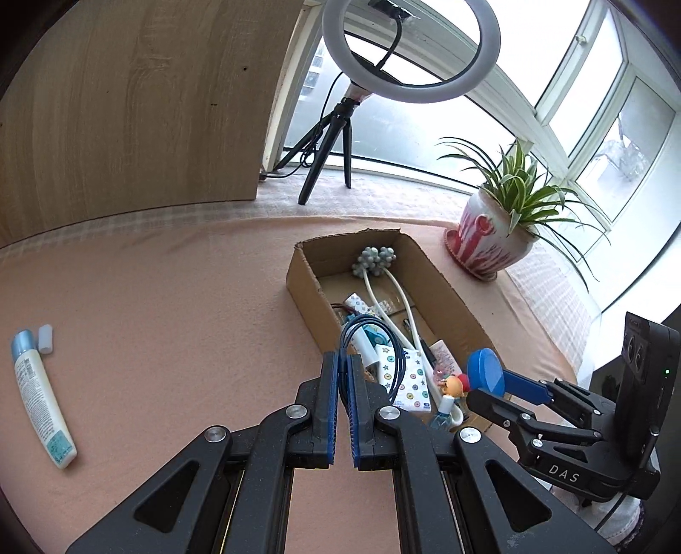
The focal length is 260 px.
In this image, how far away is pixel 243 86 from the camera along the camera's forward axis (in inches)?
9.77

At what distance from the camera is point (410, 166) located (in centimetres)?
67.8

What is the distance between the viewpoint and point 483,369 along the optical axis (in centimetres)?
16.2

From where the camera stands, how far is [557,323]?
1.747 ft

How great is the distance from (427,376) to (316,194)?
0.358m

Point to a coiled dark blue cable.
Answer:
(373, 340)

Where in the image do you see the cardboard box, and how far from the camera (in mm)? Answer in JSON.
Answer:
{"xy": [304, 280], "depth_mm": 252}

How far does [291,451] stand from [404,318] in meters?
0.275

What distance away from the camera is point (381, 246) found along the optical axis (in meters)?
0.346

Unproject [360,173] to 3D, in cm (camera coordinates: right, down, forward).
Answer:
(4.5, -27.6, 58.0)

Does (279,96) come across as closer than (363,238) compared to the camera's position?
No

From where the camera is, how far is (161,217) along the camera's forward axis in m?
0.294

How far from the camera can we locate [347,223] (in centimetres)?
41.9

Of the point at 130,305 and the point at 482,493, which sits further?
the point at 130,305

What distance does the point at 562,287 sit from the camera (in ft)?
2.401

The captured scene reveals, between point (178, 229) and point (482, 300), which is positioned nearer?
point (178, 229)

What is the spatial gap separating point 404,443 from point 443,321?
284 mm

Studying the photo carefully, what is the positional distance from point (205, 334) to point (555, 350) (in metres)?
0.667

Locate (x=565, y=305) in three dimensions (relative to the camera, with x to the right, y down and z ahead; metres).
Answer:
(0.752, 0.054, 0.641)
